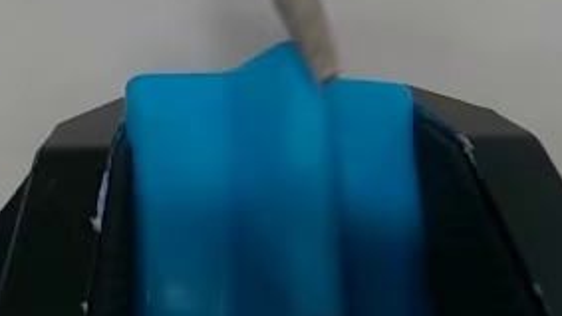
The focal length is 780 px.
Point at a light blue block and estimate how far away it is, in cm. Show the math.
Location: (275, 205)
Edges: (135, 206), (419, 193)
Size in pixels = √((419 − 135)² + (206 − 193)²) = 284 px
Actual size ≈ 2.9 cm
Depth = focal length × actual size ÷ size in pixels = 780 × 2.9 ÷ 284 = 8.0 cm
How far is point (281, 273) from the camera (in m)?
0.074
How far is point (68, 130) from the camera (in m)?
0.083
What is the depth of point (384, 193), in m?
0.080
